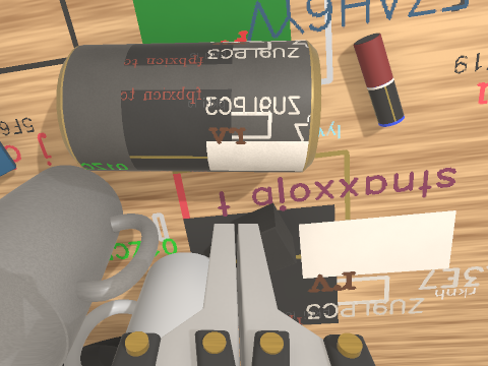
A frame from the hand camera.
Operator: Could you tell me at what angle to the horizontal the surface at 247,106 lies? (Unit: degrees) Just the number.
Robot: 18
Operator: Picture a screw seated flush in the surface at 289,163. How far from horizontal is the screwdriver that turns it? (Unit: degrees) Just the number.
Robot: 53
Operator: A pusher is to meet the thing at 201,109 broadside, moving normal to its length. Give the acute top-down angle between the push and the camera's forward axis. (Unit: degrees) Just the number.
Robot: 0
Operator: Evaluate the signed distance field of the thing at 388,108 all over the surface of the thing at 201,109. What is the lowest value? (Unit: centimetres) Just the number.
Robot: 2.5
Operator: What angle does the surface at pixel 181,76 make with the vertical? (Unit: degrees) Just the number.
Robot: 48
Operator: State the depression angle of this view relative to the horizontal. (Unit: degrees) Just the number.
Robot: 63
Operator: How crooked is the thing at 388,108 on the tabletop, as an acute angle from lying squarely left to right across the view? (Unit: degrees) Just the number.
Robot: 66
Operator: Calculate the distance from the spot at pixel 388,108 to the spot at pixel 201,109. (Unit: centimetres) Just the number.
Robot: 11.1
